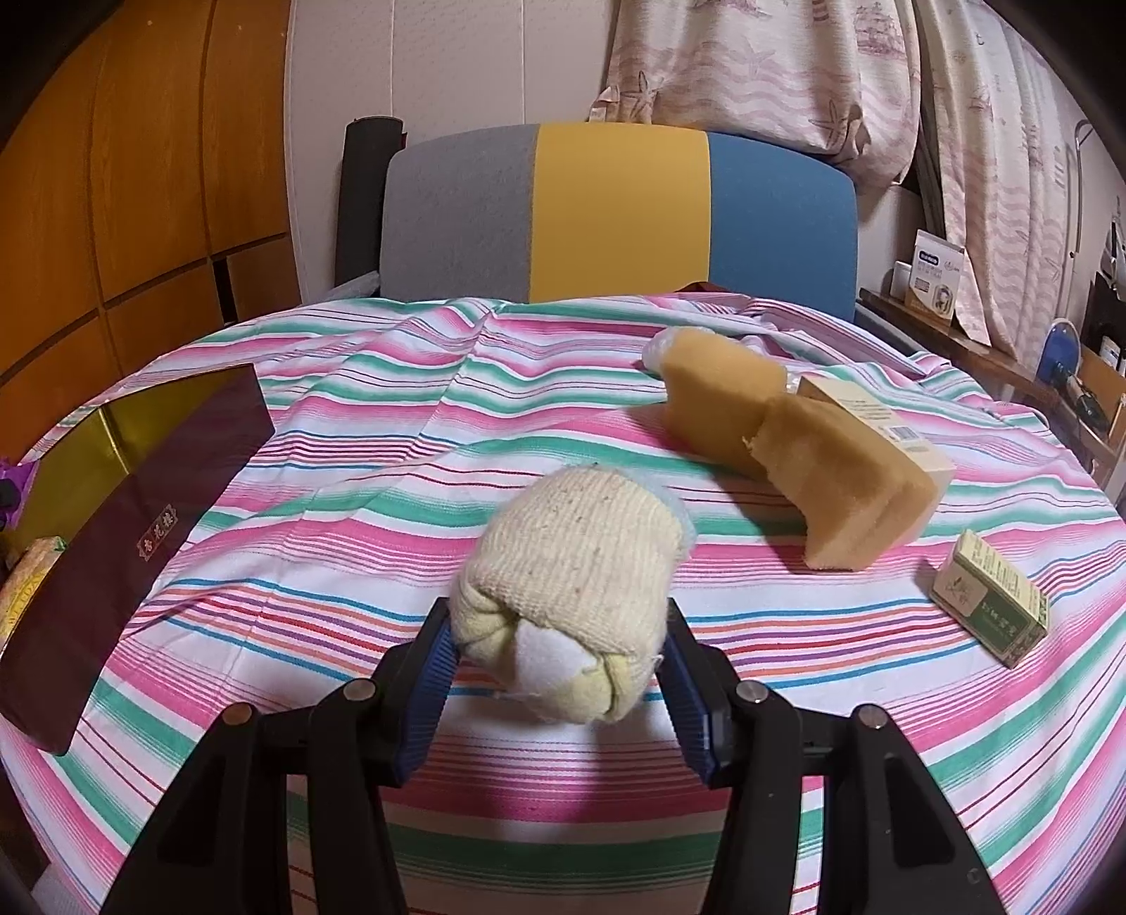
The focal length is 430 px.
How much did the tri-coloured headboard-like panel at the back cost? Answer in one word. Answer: Unknown
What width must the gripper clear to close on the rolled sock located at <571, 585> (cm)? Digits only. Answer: 4.8
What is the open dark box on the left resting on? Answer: The striped cloth
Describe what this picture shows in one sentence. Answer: A black two-fingered gripper holds a cream-coloured bundle of knitted fabric above a striped cloth, with sponge-like blocks and several boxes around it.
